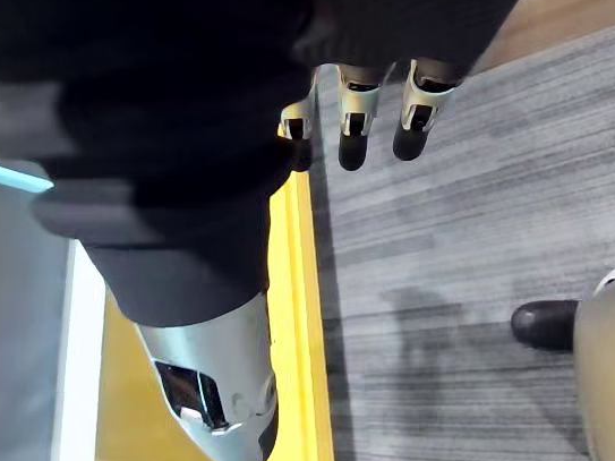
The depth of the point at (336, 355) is 63.3 cm.
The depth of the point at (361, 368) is 60.6 cm.
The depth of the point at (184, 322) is 6.4 cm.
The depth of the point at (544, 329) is 48.2 cm.
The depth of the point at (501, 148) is 58.7 cm.
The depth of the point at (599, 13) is 55.1 cm.
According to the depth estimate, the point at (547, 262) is 51.7 cm from the camera.
